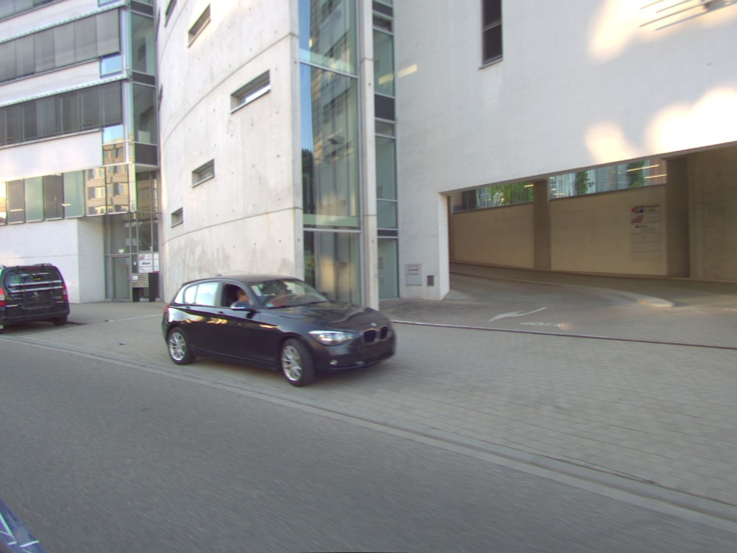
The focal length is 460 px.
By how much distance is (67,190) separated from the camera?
71.2ft

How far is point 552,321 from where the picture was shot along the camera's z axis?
1029 cm

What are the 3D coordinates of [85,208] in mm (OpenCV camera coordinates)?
(-13827, -3212, 22069)

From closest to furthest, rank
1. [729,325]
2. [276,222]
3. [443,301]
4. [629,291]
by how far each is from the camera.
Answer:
[729,325], [276,222], [629,291], [443,301]

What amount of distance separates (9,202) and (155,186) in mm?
8382

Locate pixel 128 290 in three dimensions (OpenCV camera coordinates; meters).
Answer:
(-12.87, 0.75, 24.35)

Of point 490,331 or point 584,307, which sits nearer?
point 490,331

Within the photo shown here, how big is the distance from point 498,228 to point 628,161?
1243 centimetres

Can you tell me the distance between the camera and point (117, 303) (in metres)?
22.4

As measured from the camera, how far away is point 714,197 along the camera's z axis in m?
15.6

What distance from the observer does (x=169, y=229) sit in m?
18.2

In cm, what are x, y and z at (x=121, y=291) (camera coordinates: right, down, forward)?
(-1303, 74, 2394)

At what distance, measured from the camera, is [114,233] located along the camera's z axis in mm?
23731

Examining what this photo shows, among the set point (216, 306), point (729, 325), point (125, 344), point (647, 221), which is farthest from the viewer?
point (647, 221)

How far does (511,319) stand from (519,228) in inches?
530

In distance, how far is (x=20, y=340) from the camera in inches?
435

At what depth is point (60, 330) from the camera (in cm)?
1239

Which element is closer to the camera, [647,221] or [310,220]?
[310,220]

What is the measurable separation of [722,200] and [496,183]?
25.6 ft

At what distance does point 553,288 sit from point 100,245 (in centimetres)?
2113

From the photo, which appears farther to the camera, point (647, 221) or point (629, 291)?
point (647, 221)

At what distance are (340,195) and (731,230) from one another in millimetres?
12592

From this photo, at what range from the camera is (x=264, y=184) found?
11.6 meters
